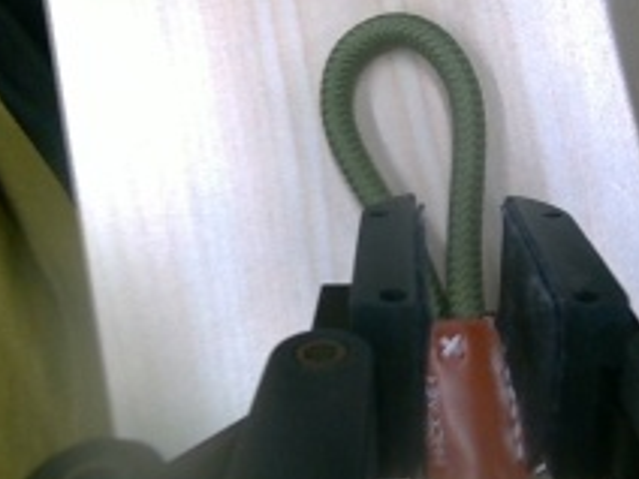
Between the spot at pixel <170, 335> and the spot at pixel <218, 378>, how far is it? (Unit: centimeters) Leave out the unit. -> 1.5
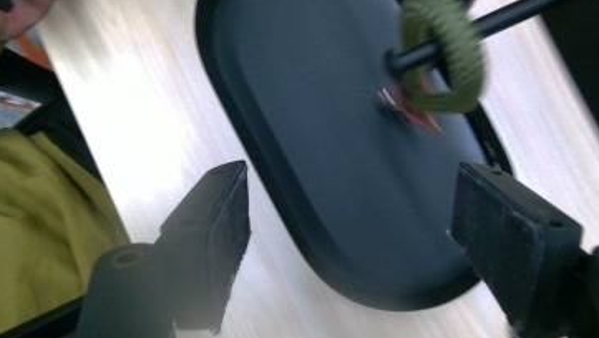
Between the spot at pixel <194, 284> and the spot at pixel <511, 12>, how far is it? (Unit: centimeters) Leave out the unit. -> 9.3
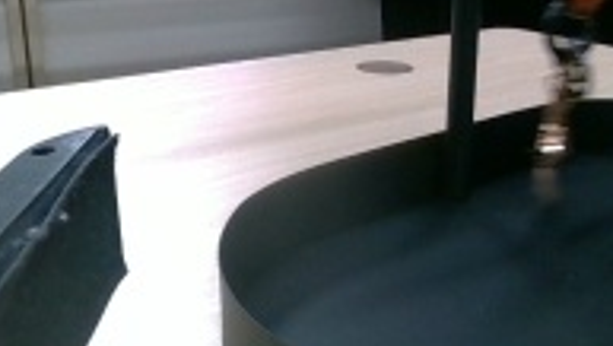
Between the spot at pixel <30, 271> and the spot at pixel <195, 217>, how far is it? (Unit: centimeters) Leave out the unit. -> 23.8
